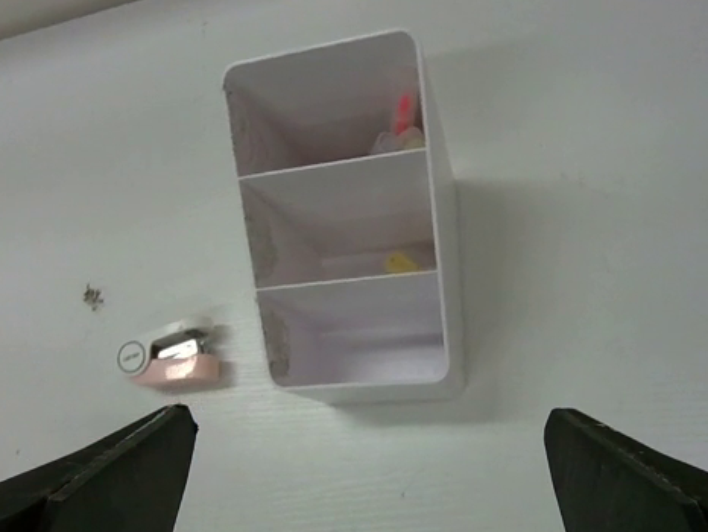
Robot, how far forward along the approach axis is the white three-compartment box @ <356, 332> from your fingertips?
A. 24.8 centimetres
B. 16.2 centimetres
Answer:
B.
